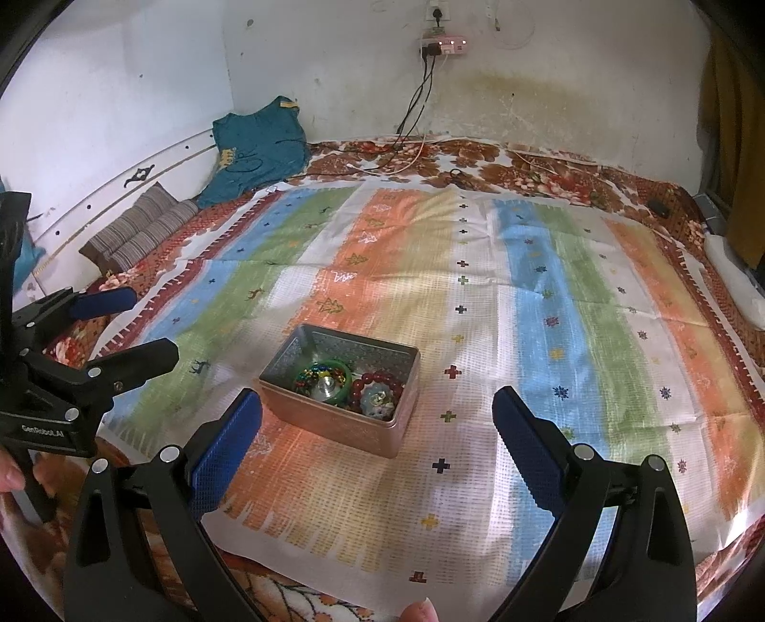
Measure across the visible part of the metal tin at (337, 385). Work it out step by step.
Real size ≈ 11.0 cm
Endpoints: (321, 435), (355, 335)
Apparent size = √((355 - 321)² + (435 - 335)²) = 106 px
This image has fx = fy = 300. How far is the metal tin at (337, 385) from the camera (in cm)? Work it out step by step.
Depth = focal length × real size / apparent size = 300 × 11.0 / 106 = 31.1 cm
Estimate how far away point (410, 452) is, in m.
0.264
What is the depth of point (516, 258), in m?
0.494
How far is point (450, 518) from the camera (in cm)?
20.5
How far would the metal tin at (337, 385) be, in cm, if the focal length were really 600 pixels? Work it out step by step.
Depth = focal length × real size / apparent size = 600 × 11.0 / 106 = 62.3 cm
